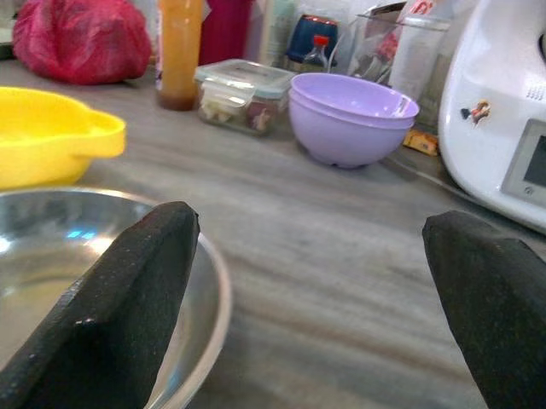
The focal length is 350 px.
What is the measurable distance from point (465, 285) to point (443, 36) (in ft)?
1.729

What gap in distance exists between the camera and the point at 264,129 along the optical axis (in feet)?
1.383

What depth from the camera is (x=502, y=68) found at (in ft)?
1.158

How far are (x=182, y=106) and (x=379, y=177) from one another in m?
0.260

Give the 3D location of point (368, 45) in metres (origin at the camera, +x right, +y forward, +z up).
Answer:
(0.149, 0.543, 0.240)

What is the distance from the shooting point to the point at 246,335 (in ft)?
0.559

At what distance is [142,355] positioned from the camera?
0.220 feet

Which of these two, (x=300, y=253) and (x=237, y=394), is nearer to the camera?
(x=237, y=394)

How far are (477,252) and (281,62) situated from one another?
23.27 inches

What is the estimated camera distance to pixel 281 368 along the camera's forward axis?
15.8 centimetres

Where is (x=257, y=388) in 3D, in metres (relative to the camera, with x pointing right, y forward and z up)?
(-0.007, 0.148, -0.081)

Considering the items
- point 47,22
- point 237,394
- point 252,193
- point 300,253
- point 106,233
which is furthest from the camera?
point 47,22

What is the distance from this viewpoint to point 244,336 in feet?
0.555

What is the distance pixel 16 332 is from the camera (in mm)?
151

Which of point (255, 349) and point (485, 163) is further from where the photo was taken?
point (485, 163)

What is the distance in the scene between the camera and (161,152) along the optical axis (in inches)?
13.15

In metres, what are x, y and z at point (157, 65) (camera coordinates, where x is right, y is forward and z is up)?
(-0.143, 0.430, 0.166)

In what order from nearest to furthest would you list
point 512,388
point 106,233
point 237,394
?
point 512,388, point 237,394, point 106,233

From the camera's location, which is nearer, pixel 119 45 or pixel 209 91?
pixel 209 91

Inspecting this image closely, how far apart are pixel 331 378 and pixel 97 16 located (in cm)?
49.4

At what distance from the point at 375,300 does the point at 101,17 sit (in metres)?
0.470

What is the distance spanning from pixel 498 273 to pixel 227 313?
0.329ft

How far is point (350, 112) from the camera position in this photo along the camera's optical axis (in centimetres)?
32.6
